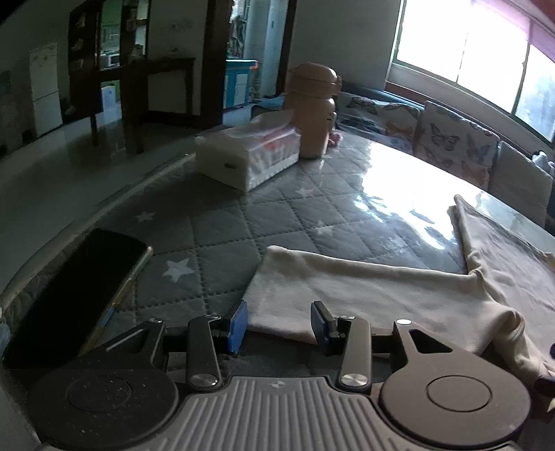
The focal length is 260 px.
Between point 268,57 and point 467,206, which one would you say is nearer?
point 467,206

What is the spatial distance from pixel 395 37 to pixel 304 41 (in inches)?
27.90

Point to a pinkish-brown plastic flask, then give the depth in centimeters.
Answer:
(312, 111), 35.3 centimeters

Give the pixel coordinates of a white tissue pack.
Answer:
(248, 156)

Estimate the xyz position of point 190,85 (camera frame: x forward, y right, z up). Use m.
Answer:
(2.134, -0.895, 1.593)

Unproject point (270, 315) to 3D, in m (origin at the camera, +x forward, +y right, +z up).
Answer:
(0.180, -0.007, -0.051)

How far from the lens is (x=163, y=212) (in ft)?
0.863

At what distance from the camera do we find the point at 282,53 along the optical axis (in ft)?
5.509

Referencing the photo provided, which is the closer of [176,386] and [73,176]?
[176,386]

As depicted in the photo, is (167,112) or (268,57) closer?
(167,112)

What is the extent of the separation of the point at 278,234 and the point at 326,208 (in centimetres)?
8.2

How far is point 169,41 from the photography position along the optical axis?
185.4 cm

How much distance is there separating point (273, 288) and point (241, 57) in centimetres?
416.4

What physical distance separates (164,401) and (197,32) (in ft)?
9.017

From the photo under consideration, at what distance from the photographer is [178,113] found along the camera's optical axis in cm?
236.7

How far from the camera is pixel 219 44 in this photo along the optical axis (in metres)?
1.877

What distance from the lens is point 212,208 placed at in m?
0.277

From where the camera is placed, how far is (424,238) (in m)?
0.289

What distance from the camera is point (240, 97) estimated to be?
3052mm

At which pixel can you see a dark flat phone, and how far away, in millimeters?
[73, 295], 157 millimeters
